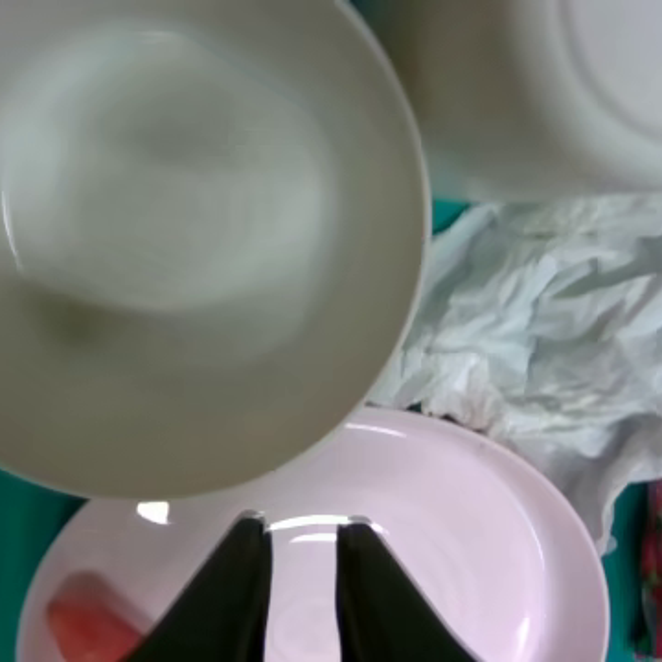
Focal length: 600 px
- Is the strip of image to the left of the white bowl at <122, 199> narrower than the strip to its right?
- Yes.
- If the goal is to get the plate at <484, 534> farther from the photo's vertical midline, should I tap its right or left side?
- Left.
